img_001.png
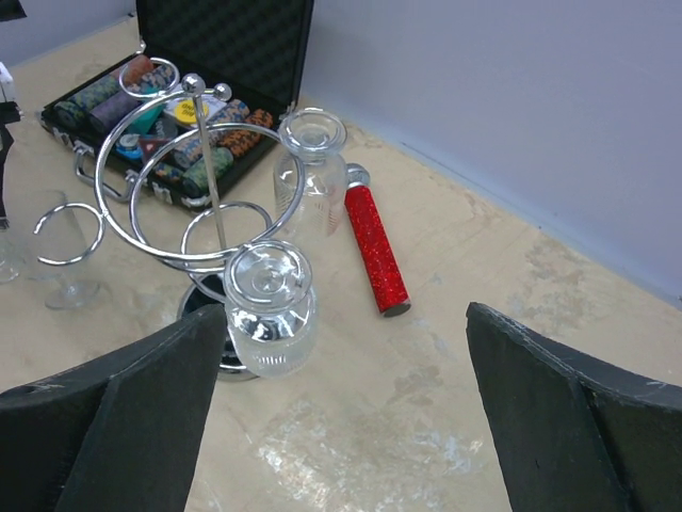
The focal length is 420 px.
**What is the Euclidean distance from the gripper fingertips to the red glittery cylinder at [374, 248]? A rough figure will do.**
approx. 39 centimetres

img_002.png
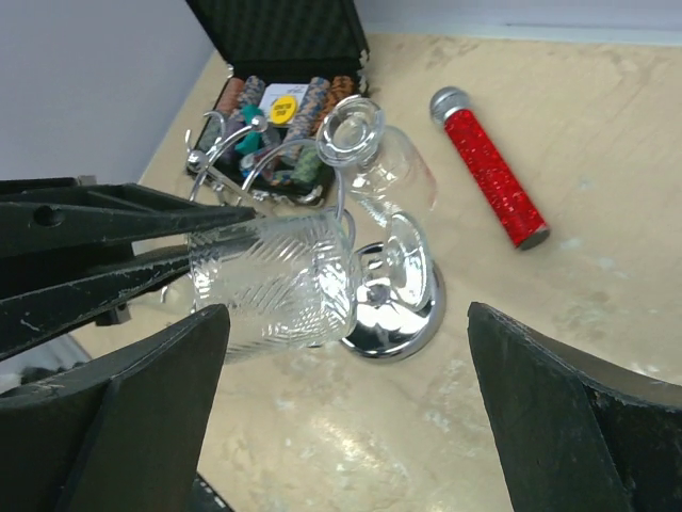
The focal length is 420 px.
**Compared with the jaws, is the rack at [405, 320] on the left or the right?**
right

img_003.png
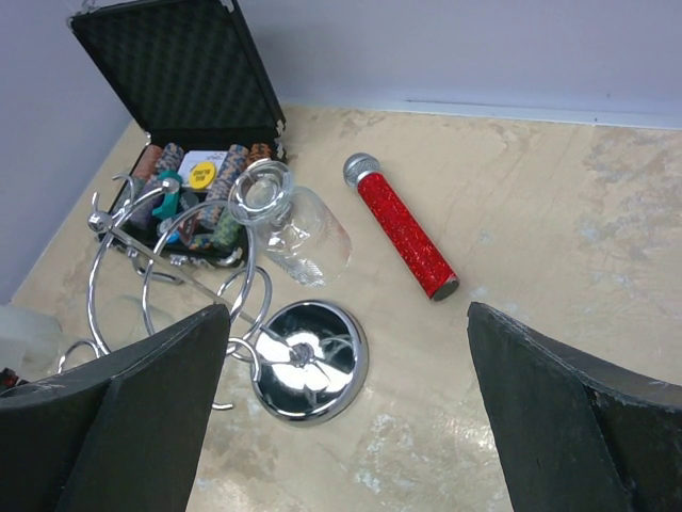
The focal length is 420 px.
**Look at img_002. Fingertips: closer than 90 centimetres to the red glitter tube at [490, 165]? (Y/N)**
Y

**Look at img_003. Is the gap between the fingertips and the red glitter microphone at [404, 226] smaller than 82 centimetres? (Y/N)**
Y

